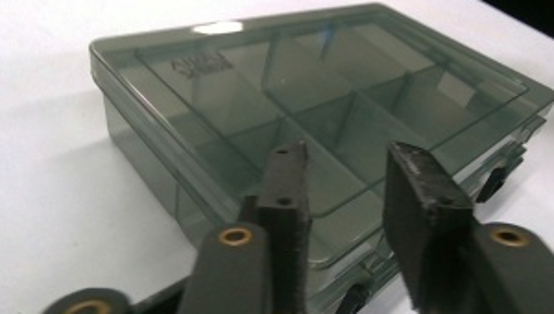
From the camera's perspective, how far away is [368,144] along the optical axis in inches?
7.62

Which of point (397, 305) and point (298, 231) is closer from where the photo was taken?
point (298, 231)

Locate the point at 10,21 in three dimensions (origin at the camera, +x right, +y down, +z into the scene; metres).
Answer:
(-0.156, -0.079, 0.247)

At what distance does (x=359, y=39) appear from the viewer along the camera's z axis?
0.790 feet

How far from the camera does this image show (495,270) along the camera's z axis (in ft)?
0.198

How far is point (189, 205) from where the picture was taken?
5.77 inches

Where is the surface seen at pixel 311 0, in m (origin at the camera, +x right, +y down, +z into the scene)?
(0.033, -0.146, 0.378)

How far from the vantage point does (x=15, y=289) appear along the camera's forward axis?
13.5 centimetres

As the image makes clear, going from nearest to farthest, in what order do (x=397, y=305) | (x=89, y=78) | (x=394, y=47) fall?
(x=397, y=305)
(x=89, y=78)
(x=394, y=47)

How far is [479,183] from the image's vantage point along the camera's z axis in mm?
193

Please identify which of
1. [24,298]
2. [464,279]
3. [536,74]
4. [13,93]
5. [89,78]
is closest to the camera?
[464,279]

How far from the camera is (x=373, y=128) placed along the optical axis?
192mm

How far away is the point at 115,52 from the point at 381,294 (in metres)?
0.150

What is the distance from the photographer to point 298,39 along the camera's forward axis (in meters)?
0.233

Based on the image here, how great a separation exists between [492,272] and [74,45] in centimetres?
25.1

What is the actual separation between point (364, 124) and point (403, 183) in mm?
109

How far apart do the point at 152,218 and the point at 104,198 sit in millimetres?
22

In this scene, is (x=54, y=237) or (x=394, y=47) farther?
(x=394, y=47)

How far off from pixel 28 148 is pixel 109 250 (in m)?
0.065

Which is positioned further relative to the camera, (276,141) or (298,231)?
(276,141)

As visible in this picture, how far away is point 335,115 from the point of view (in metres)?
0.193

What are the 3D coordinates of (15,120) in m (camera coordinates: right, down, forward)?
(-0.118, -0.016, 0.190)

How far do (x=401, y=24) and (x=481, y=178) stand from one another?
126 mm
